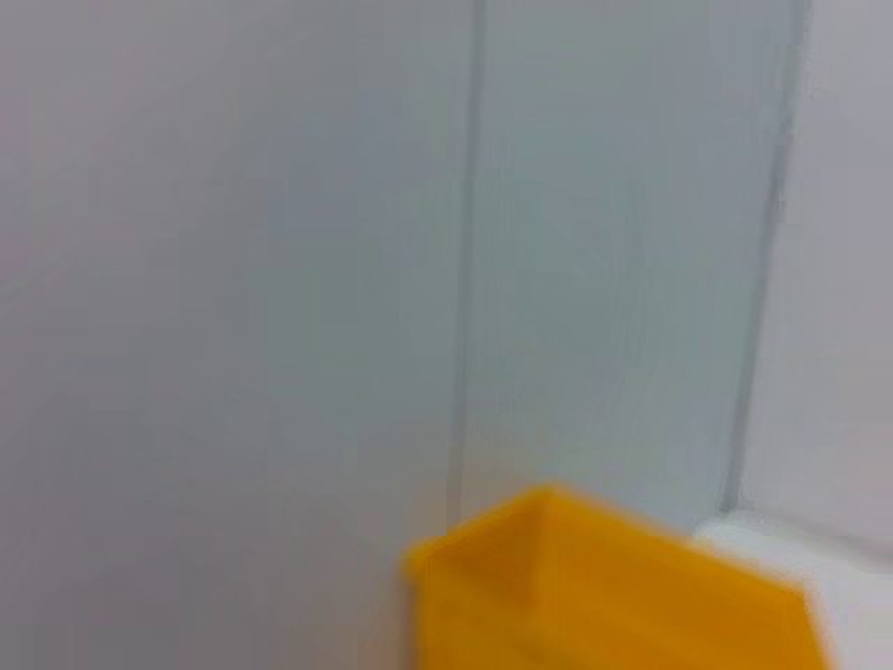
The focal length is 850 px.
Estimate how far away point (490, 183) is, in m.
0.506
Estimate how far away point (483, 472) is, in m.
0.558
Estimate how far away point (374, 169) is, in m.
0.439
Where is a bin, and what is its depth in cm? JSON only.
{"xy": [563, 582], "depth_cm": 58.0}
